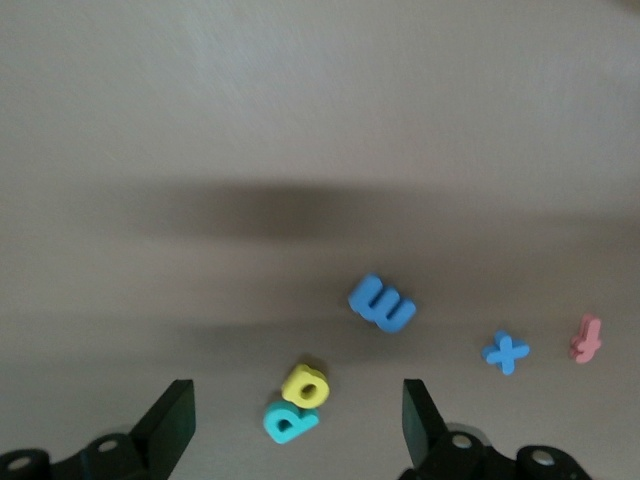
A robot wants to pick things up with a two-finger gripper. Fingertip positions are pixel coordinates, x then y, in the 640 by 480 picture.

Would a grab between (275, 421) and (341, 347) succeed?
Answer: No

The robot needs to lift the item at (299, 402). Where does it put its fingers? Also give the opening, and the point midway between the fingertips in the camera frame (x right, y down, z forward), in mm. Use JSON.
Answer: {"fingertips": [[274, 370], [338, 400]], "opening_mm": 48, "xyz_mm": [-10, 90, 245]}

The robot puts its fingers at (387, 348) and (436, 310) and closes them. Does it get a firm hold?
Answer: No

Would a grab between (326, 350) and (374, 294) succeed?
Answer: No

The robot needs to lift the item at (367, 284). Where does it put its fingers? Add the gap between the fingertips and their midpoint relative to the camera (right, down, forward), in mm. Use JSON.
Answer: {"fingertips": [[356, 331], [405, 273]], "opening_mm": 46, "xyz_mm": [35, 35, 236]}

